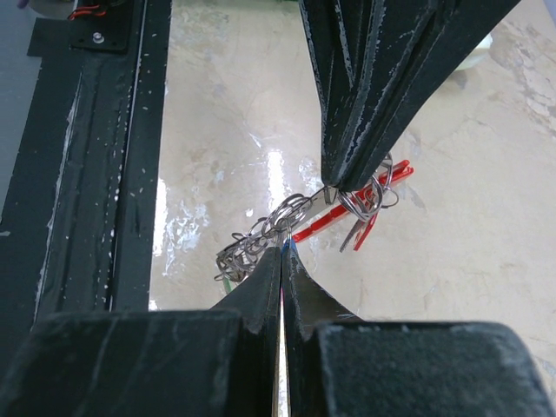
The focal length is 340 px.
> Between the spot at 443,22 and the spot at 90,145, which is further from where the shot was taken?
The spot at 90,145.
> What's the depth of the spot at 310,310 in this frame in centimetres?
8.0 centimeters.
> Range to the spot at 470,113 in centimetres?
52.6 centimeters.
> Quick one: the spot at 478,386 or the spot at 38,187, which is farther out from the camera?
The spot at 38,187.
> Tell me the distance between the camera and the spot at 129,200. Measure in centimetres.
39.0 centimeters.
> I'm wondering how far the spot at 310,310 is from the spot at 38,187. Measure in centimetres.
40.4 centimeters.
> I'm wondering how far the spot at 90,145 is from the spot at 443,22. Measure in centimetres.
41.7 centimeters.
